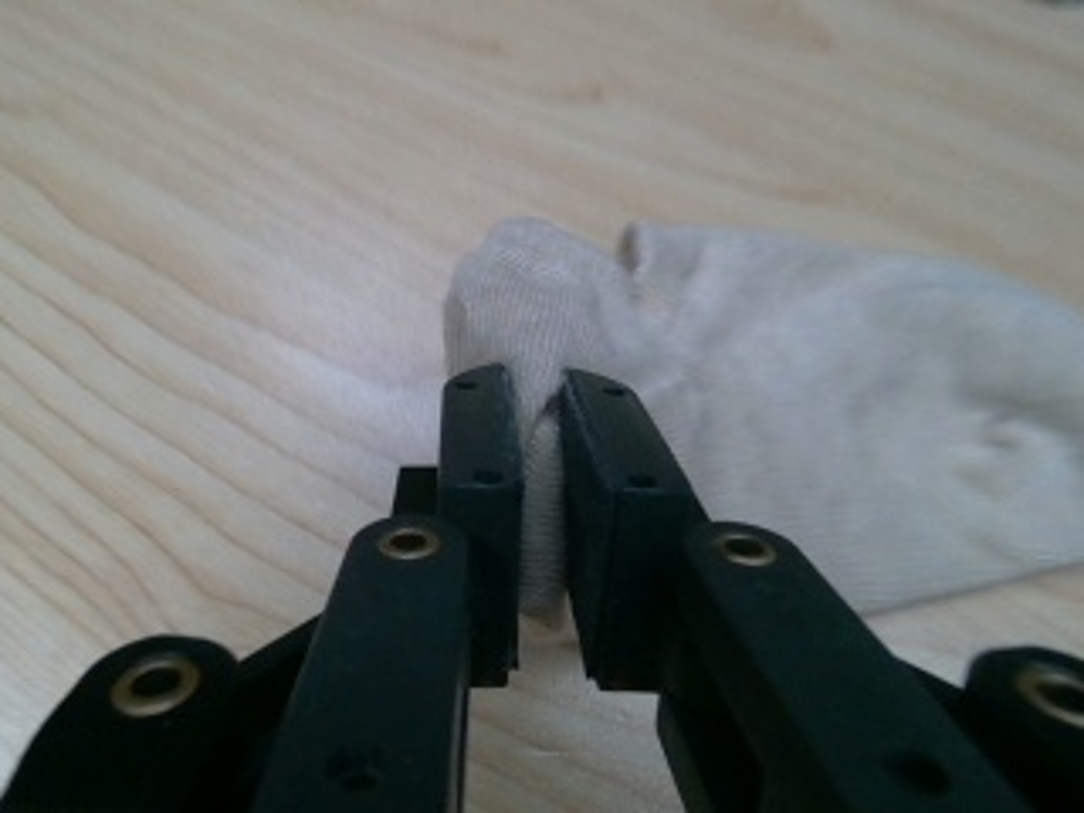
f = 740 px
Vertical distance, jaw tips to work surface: 3.3 cm
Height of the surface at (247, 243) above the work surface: 0.0 cm
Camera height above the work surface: 13.5 cm
